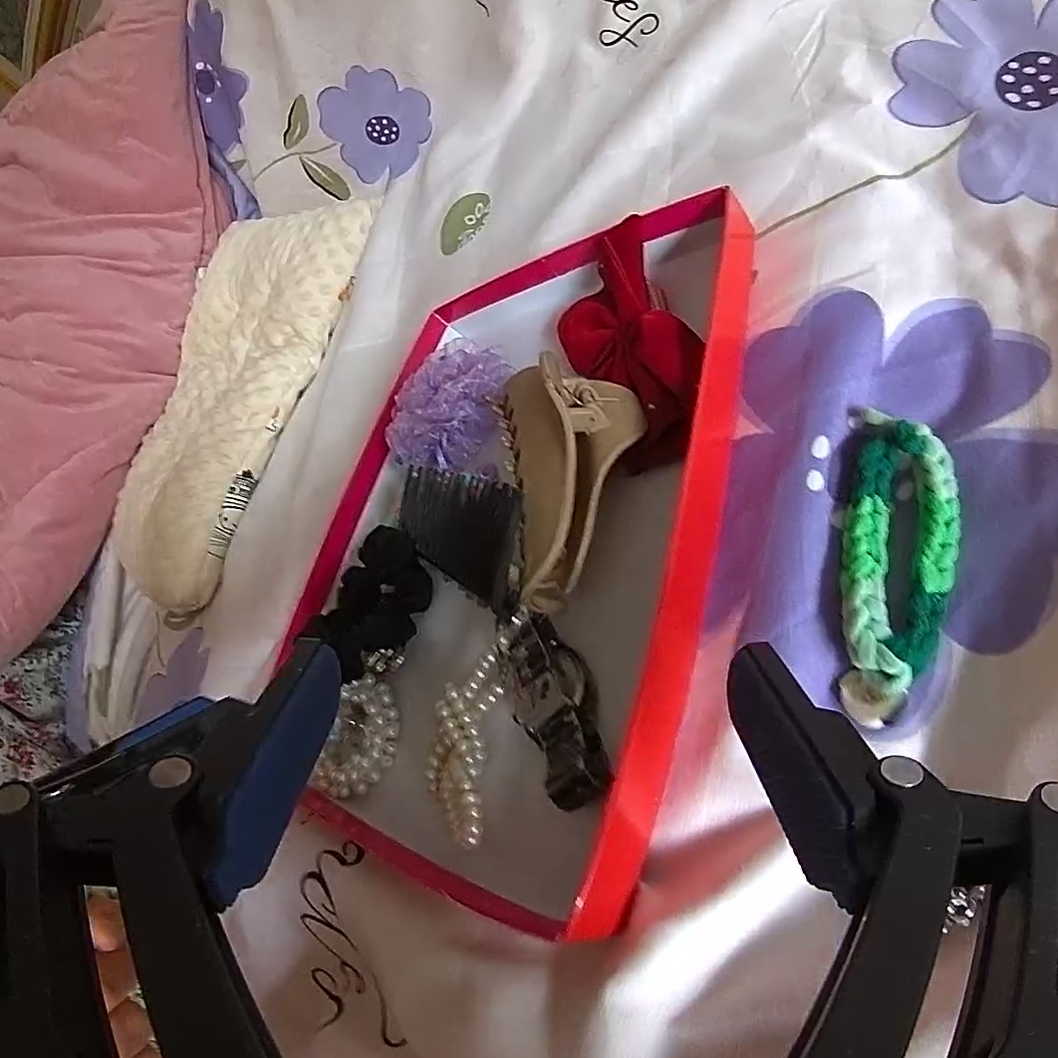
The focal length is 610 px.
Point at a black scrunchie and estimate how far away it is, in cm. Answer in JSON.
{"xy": [385, 590], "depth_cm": 27.1}
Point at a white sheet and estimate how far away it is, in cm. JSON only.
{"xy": [805, 23], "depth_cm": 24.8}
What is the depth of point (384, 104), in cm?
50.3
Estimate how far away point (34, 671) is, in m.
0.533
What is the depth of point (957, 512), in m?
0.143
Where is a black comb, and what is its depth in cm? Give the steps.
Location: (462, 522)
Opposite edges: (454, 582), (469, 474)
Span in pixels = √((469 - 454)² + (582 - 474)²) = 109 px
Physical span ≈ 4.6 cm
Distance = focal length × physical span / span in pixels = 610 × 4.6 / 109 = 25.7 cm
